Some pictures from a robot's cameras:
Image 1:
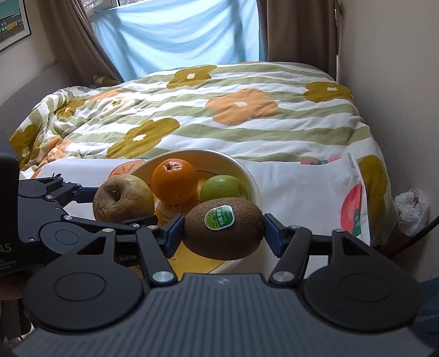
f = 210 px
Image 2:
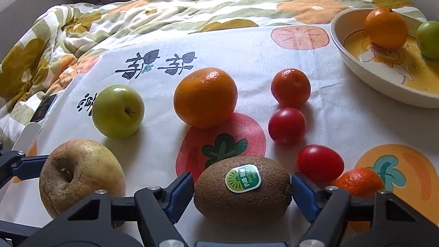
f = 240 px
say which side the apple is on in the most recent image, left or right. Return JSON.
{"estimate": "left"}
